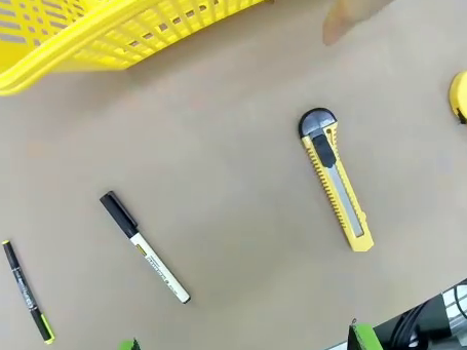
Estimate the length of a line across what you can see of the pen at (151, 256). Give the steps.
Physical size ≈ 13.6 cm
Edge pixels: (105, 195), (187, 302)
Apparent size = √((187 - 105)² + (302 - 195)²) = 135 px
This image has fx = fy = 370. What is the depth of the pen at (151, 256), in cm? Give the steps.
Depth = focal length × physical size / apparent size = 370 × 13.6 / 135 = 37.3 cm
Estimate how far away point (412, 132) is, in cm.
32.7
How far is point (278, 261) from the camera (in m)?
0.367
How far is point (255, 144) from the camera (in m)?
0.342
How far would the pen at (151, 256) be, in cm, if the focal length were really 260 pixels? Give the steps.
Depth = focal length × physical size / apparent size = 260 × 13.6 / 135 = 26.2 cm
